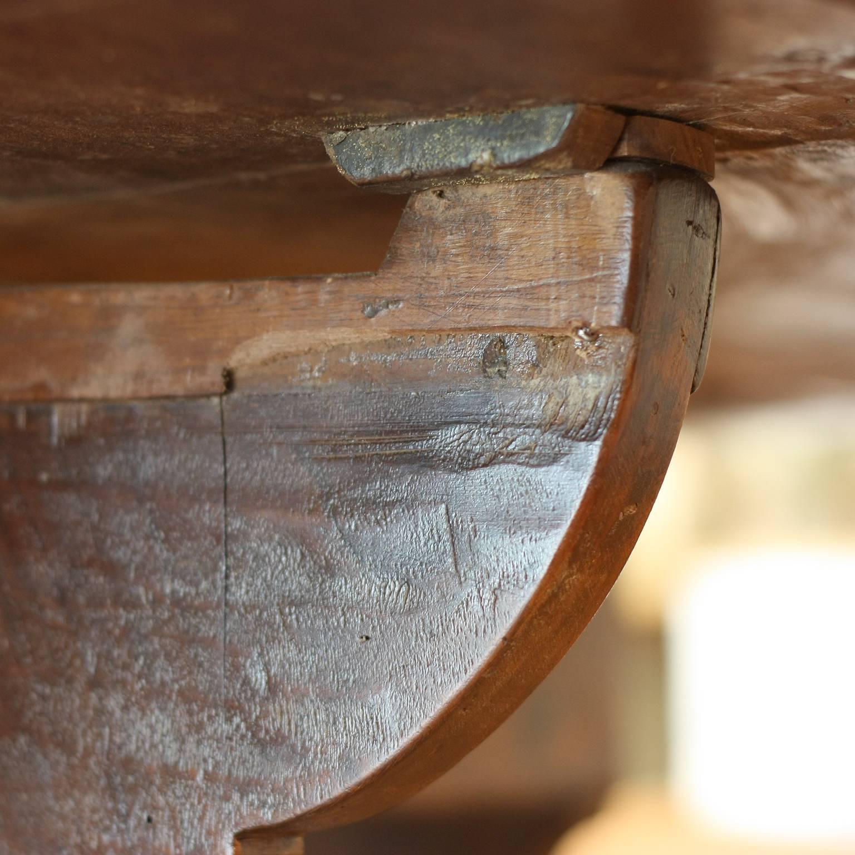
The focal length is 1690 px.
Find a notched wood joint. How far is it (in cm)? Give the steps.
Pixel: (511, 148)
Endpoints: (330, 155), (709, 138)
Size in the image = √((709 - 330)² + (155 - 138)²) = 379 px
True size ≈ 7.3 cm
Distance = focal length · true size / size in the image = 1690 · 7.3 / 379 = 32.6 cm
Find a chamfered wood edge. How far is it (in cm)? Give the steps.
Pixel: (598, 507)
Endpoints: (352, 820), (716, 199)
Size in the image = √((716 - 352)² + (820 - 199)²) = 720 px
True size ≈ 14.4 cm
Distance = focal length · true size / size in the image = 1690 · 14.4 / 720 = 33.8 cm
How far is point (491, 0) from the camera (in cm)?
26.0
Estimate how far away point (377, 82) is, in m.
0.298
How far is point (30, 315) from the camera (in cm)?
41.0
